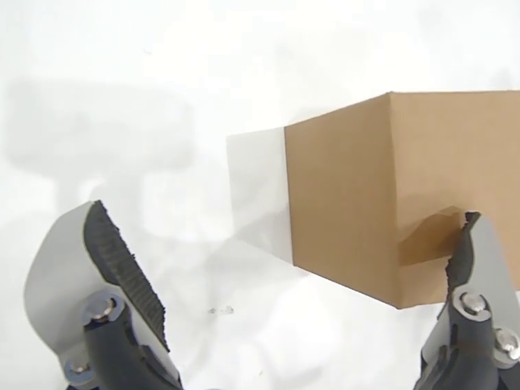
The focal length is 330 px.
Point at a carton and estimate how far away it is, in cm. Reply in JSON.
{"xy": [462, 167], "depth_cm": 12.1}
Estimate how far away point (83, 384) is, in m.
0.07
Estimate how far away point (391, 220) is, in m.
0.12
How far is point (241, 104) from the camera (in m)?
0.17
